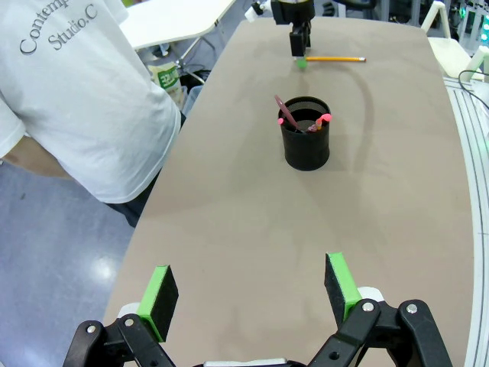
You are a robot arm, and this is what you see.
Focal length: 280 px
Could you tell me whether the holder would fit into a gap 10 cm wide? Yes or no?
yes
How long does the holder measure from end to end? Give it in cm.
Around 12.8 cm, longest side.
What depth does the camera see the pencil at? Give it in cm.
61.2 cm, roughly.
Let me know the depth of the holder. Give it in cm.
I'd say 42.0 cm.
